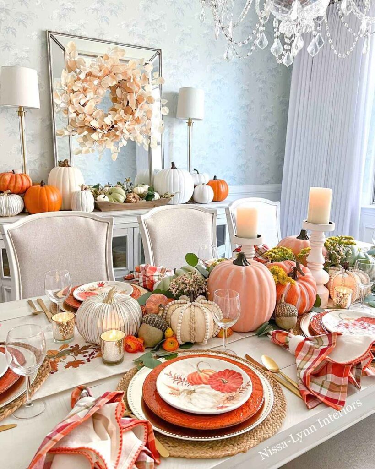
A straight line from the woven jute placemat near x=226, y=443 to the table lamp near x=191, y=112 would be 2.89 m long.
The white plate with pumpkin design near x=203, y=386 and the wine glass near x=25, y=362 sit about 0.42 m from each other.
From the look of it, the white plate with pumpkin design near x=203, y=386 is 1.33 m from the camera.
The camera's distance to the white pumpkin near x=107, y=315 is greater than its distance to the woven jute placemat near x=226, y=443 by 0.34 m.
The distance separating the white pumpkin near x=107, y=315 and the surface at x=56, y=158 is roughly 2.16 m.
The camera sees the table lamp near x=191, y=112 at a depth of 3.78 m.
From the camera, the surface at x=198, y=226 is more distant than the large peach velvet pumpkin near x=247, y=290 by 1.03 m.
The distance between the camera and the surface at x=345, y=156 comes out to 4.02 m.
